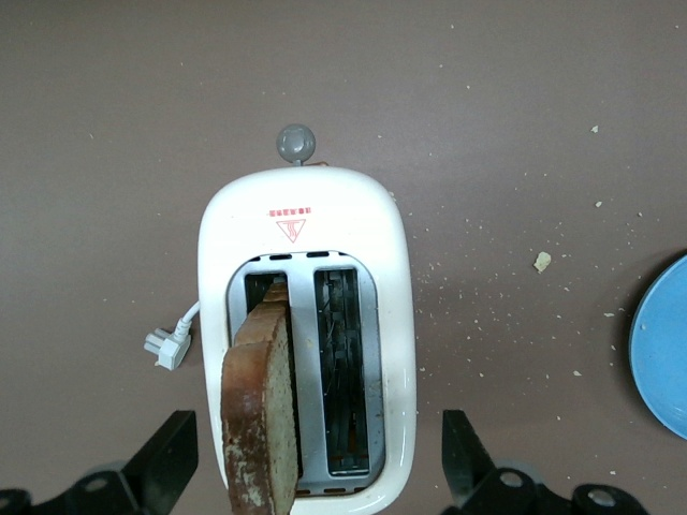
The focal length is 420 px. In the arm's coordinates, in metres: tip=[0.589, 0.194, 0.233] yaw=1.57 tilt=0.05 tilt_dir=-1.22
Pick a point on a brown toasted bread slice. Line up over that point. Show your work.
Brown toasted bread slice: at (262, 406)
Spot straight below the gripper: (338, 343)
Error right in the image ~ -0.026 m
Error up in the image ~ 0.000 m
Image right, in the arm's axes = (cos(yaw), sin(yaw)) = (cos(1.57), sin(1.57)) = (0.001, 1.000)
Image up, in the arm's axes = (-sin(yaw), cos(yaw)) = (-1.000, 0.001)
Move = error right * image right + error up * image up = -0.026 * (0.001, 1.000) + 0.000 * (-1.000, 0.001) = (0.000, -0.026) m
Goal = tip + move = (0.589, 0.194) + (0.000, -0.026) = (0.589, 0.168) m
Distance to move = sqrt(0.000**2 + (-0.026)**2) = 0.026 m
Lined up before moving (within 0.02 m)? 0.026 >= 0.02, so no
